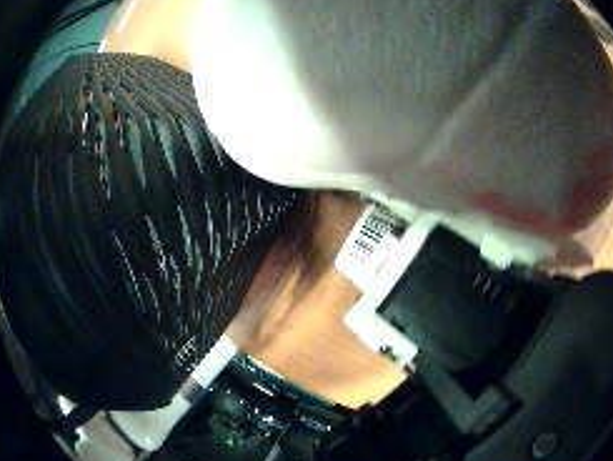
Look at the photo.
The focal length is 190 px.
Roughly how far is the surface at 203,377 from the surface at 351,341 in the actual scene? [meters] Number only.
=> 0.326
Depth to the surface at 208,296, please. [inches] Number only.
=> 3.2
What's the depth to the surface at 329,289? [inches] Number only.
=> 5.7
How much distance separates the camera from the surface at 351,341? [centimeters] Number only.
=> 16.1
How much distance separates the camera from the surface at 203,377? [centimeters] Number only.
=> 28.1
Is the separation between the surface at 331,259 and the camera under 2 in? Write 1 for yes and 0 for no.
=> 0
